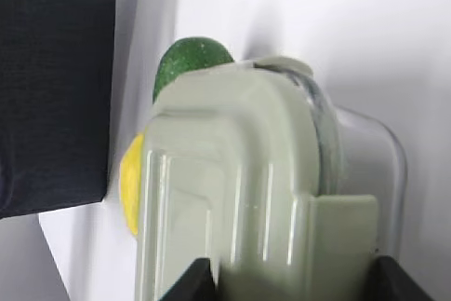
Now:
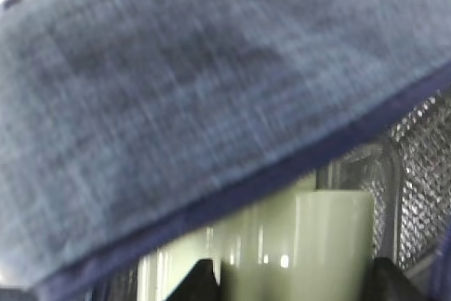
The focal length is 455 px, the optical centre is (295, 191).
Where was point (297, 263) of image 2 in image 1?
moved
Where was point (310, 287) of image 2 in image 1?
moved
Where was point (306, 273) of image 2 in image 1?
moved
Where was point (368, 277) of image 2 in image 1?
on the gripper
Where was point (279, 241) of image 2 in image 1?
moved
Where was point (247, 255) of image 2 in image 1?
moved
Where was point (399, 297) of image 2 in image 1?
on the gripper
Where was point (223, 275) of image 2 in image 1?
on the gripper
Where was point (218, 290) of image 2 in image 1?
on the gripper
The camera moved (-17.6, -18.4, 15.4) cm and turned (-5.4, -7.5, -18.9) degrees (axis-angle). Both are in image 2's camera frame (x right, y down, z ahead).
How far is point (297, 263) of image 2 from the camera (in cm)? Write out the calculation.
Same point in image 1: it moved, so can't triangulate
Depth ≈ 9.0 cm
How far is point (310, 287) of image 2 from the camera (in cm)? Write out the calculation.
Same point in image 1: it moved, so can't triangulate
Depth ≈ 8.9 cm
